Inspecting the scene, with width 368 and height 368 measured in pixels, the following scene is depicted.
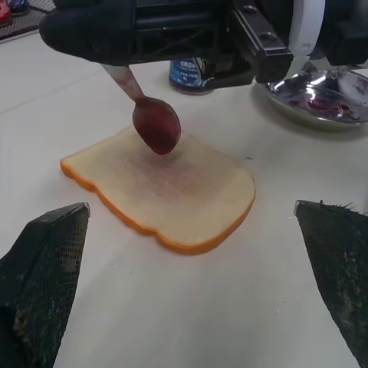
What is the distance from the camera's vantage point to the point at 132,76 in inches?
6.20

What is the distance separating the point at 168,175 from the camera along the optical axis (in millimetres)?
229

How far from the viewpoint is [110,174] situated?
0.739 ft

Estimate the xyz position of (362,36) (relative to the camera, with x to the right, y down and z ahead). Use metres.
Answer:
(0.080, -0.066, 0.139)

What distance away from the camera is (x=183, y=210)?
8.15 inches

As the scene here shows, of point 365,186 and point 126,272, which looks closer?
point 126,272

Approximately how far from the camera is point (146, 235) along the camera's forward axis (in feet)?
0.653

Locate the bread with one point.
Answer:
(168, 187)

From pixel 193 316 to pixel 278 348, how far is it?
0.148 feet

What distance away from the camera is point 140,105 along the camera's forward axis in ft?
0.610

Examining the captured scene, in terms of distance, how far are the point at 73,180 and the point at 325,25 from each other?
0.614ft

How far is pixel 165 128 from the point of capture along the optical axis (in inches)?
7.56

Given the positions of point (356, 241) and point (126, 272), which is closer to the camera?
point (356, 241)

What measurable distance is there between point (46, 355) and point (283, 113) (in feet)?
0.986

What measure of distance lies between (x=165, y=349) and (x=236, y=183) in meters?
0.126

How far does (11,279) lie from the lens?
5.9 centimetres

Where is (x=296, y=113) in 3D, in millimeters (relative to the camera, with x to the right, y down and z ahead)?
(104, -66, 287)

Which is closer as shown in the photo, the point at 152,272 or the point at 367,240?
the point at 367,240

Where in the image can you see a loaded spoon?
(154,123)
